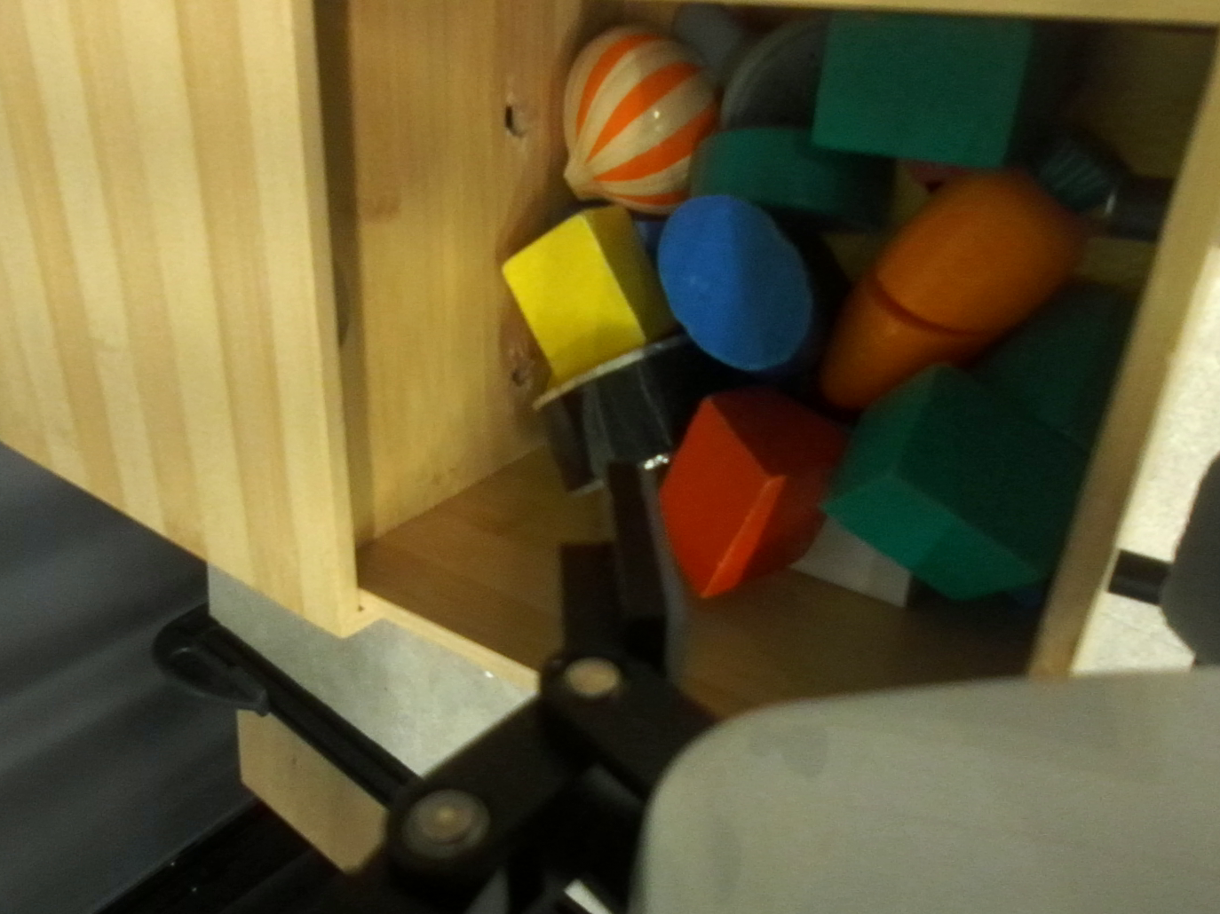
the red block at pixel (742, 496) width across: 0.041 m
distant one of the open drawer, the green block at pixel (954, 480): the green block
